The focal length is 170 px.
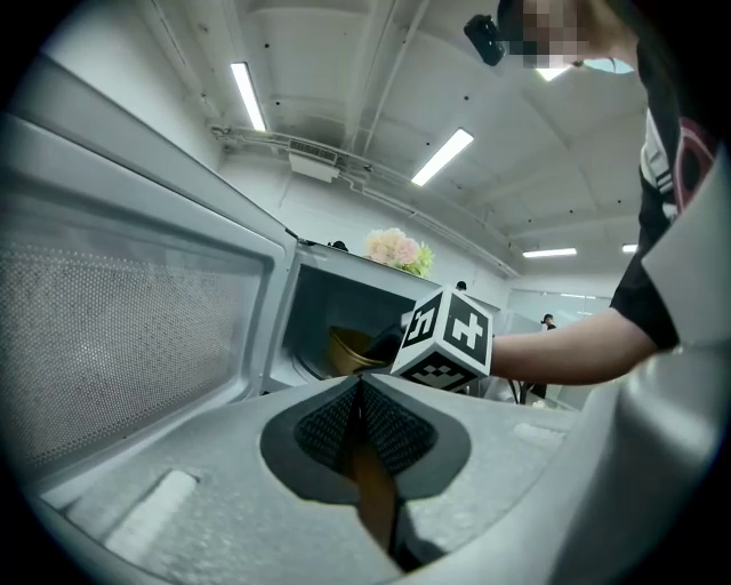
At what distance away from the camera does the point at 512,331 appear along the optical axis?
0.219 meters

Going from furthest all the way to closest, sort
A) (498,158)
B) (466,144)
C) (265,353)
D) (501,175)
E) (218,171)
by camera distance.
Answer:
(218,171) > (501,175) > (498,158) > (466,144) > (265,353)

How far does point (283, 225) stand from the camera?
0.168 meters

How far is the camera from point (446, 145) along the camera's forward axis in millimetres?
1569

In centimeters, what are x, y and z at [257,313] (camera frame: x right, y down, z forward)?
(-11.9, 2.6, 17.6)

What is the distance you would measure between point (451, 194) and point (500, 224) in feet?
5.380

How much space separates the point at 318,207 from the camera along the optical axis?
3372 millimetres

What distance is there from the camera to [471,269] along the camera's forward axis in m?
4.081

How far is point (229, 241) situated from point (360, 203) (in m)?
3.866

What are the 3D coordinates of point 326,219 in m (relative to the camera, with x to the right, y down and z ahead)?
(-0.778, -1.480, 3.419)

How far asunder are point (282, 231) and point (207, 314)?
0.110 metres

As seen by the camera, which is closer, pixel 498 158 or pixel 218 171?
pixel 498 158

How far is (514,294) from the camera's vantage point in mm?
4127

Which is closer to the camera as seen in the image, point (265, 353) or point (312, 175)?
point (265, 353)

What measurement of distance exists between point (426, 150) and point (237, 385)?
3688mm

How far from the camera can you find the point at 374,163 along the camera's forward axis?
253.1cm

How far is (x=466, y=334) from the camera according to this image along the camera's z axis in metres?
0.131

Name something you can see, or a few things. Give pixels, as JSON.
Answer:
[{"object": "container", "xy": [347, 347]}]
